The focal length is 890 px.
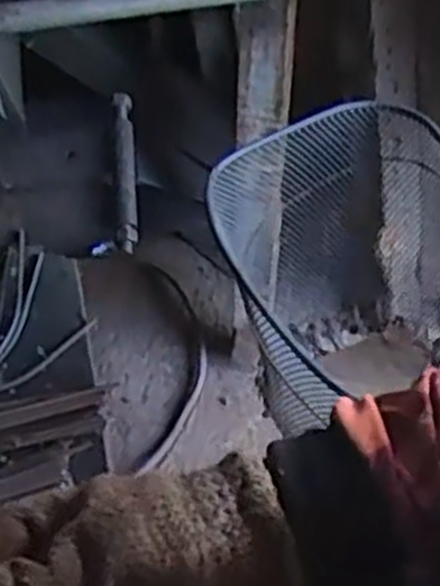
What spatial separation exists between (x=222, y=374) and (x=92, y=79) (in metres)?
0.454

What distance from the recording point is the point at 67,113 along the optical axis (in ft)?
3.714

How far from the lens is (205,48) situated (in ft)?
3.938

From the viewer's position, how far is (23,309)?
979mm

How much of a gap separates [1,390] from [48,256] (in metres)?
0.161

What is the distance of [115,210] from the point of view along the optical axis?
100.6 centimetres

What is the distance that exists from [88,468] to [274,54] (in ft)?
1.647

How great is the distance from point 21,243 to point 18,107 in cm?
19.0

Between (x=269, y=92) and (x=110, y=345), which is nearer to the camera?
(x=269, y=92)

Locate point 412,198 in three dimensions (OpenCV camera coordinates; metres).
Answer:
(0.250, -0.122, 1.142)

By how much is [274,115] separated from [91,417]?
42.3 cm

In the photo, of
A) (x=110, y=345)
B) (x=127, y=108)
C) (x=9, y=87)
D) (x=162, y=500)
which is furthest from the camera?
(x=110, y=345)

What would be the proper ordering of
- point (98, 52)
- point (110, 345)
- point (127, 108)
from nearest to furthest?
point (127, 108)
point (98, 52)
point (110, 345)

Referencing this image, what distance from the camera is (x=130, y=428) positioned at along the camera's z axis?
51.91 inches

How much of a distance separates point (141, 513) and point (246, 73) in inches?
31.30

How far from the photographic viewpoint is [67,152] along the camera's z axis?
3.449 ft

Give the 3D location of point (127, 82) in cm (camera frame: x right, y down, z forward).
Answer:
(-12.3, -28.1, 122.4)

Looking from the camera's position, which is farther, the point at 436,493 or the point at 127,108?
the point at 127,108

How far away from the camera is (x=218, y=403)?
1.316m

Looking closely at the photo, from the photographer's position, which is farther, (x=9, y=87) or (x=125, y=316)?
(x=125, y=316)

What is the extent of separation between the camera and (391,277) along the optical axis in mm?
1230

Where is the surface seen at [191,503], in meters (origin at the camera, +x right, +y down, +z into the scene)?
(-0.011, 0.080, 0.334)

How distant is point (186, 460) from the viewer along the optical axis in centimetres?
128.6
